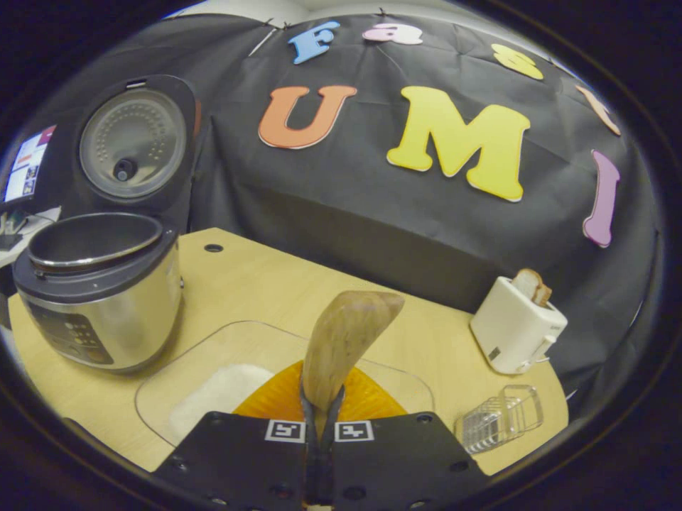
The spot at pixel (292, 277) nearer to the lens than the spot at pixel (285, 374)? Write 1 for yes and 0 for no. 0
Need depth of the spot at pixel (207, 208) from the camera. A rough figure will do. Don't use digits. thirty-four inches
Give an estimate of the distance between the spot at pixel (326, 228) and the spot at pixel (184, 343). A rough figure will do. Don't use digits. twenty-one inches
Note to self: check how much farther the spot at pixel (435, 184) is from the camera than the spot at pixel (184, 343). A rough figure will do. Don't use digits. twelve inches
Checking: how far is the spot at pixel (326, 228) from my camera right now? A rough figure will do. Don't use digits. twenty-seven inches
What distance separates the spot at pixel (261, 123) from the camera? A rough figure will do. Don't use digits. twenty-seven inches
